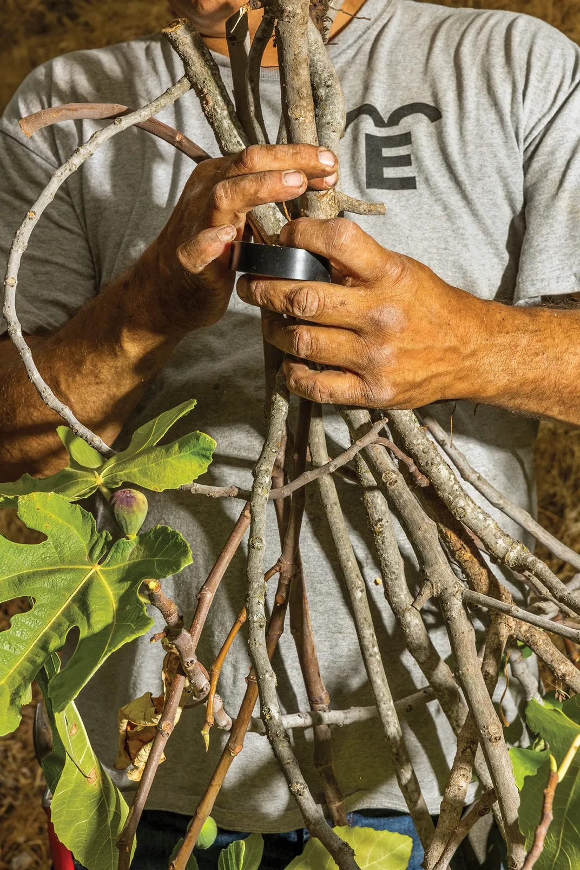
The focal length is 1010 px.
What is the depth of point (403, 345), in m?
0.812
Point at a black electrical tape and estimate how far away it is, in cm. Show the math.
Location: (278, 262)
Edges: (230, 255), (329, 270)
Span in the image = sqrt((329 - 230)^2 + (270 - 255)^2) = 100 px
Actual span ≈ 7.3 cm
Distance = focal length * actual span / span in the image = 1010 * 7.3 / 100 = 73.7 cm
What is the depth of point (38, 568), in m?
0.665
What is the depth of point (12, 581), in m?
0.661
